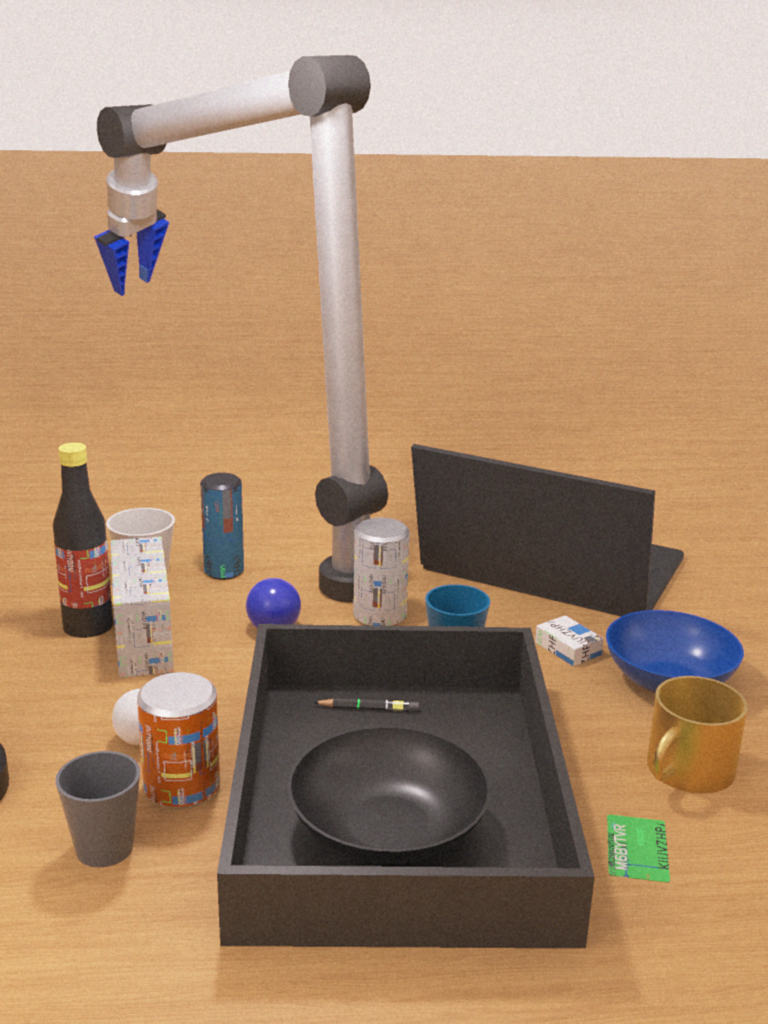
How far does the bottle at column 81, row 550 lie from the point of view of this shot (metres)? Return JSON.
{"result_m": 1.37}
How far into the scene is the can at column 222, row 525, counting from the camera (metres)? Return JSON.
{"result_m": 1.53}
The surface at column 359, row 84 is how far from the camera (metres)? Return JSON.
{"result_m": 1.31}
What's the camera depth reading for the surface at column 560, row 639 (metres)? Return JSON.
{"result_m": 1.39}
